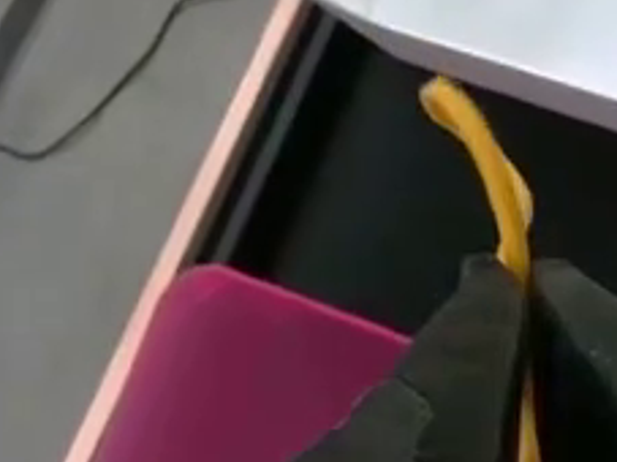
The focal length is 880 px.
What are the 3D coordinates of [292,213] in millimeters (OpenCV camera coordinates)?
(-5, -7, 348)

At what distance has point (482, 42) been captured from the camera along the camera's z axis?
1.027 ft

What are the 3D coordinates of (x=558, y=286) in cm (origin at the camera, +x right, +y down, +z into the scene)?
(2.7, 0.6, 9.4)

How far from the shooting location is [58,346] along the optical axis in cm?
143.0

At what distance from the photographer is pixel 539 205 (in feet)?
1.009

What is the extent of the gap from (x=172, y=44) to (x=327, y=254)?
45.92 inches

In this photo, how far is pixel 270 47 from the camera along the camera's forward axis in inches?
13.94

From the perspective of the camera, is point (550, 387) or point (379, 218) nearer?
point (550, 387)

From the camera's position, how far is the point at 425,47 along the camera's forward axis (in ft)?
0.942

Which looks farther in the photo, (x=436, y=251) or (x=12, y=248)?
(x=12, y=248)

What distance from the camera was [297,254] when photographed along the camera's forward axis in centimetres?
34.6

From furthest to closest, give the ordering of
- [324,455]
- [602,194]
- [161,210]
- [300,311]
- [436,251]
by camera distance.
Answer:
[161,210] > [436,251] > [602,194] > [300,311] > [324,455]

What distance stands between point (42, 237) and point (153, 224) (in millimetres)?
207

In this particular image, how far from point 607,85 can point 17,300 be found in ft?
4.328

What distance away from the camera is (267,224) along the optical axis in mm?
344

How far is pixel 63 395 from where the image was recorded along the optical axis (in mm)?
1409

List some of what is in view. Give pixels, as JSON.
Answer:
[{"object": "yellow rubber band", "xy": [506, 199]}]

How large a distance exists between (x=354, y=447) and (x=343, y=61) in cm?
29.3
